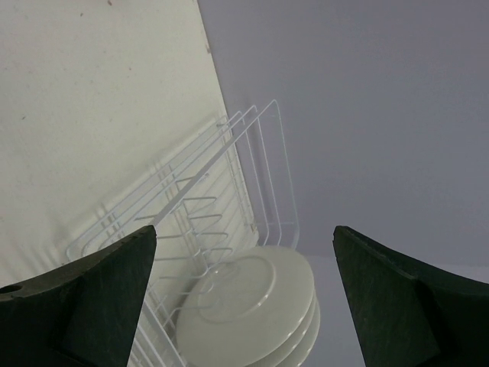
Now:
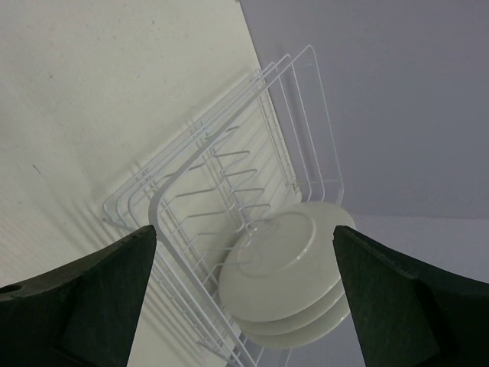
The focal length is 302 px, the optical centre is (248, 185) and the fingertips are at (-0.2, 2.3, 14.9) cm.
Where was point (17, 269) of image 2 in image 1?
out of view
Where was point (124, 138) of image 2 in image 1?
[92, 180]
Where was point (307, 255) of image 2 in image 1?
[267, 301]
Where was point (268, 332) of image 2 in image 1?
out of view
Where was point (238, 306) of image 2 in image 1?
[196, 354]
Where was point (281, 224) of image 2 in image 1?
[242, 268]
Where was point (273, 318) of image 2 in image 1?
[234, 365]
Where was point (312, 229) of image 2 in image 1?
[273, 274]
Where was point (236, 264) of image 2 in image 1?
[196, 308]
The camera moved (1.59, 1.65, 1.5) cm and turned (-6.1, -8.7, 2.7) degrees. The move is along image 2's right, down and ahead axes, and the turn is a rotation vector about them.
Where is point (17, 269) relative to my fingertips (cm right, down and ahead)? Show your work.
Same point in image 1: out of view, so can't triangulate
Depth ~ 23.2 cm
Right of the camera ~ -18.0 cm
Down from the camera ~ 6.5 cm
Offset = (right, down, depth) - fingertips = (-18.0, 6.5, 23.2) - (-0.2, 2.3, 14.9) = (-17.8, 4.2, 8.3) cm
Would the fingertips close on that exact spot? no
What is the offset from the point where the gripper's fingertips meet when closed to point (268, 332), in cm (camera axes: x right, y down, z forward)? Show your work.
Same point in image 1: out of view, so can't triangulate
Depth ~ 33.3 cm
Right of the camera ~ 2.3 cm
Down from the camera ~ 16.4 cm
Offset = (right, down, depth) - fingertips = (2.3, 16.4, 33.3) - (-0.2, 2.3, 14.9) = (2.5, 14.1, 18.4) cm
Would the fingertips close on that exact spot? no
